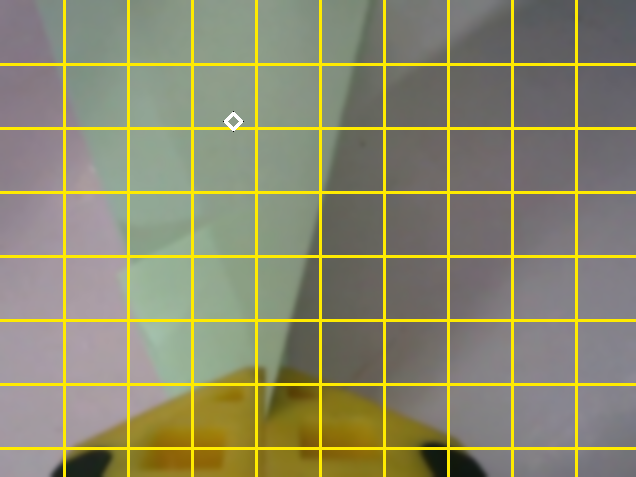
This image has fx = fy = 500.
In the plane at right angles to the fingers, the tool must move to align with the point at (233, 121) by 8 mm to the left and 40 mm up.
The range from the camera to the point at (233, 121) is 118 mm.
